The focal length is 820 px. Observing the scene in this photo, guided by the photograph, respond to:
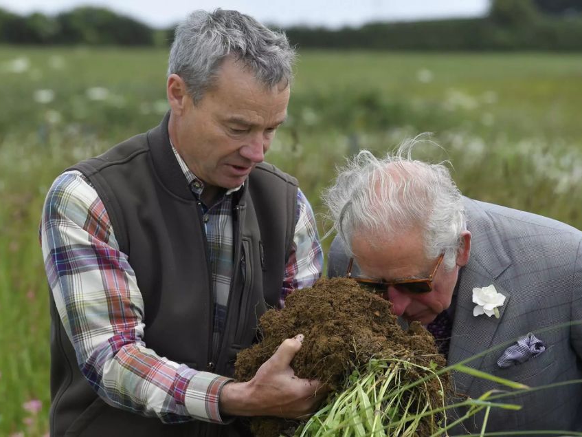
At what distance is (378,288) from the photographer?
2901mm

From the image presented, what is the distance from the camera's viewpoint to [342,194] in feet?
10.2

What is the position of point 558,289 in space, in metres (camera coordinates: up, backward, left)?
(-0.27, -3.11, -1.01)

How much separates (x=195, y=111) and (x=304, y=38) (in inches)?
1962

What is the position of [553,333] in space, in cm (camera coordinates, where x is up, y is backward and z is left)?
(-43, -309, -98)

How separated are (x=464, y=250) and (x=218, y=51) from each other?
117 cm

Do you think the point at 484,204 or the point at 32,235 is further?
the point at 32,235

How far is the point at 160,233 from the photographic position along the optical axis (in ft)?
8.95

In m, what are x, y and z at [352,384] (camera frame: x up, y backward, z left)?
(-0.47, -2.33, -0.17)

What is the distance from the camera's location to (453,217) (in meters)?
2.97

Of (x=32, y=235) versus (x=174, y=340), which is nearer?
(x=174, y=340)

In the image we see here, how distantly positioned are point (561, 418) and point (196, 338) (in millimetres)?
1456

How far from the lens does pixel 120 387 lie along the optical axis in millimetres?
2526

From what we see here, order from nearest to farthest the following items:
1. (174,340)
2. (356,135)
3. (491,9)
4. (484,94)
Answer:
1. (174,340)
2. (356,135)
3. (484,94)
4. (491,9)

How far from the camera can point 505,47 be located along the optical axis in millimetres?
51722

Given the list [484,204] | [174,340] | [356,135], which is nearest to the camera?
[174,340]

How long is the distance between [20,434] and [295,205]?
6.58ft

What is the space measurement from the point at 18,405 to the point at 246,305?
82.8 inches

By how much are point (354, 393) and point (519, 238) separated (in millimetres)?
1262

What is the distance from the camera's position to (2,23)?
45.5 m

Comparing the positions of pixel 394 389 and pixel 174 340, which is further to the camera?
pixel 174 340

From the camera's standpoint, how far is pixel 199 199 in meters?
2.86

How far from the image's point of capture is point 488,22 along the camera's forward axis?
54063mm
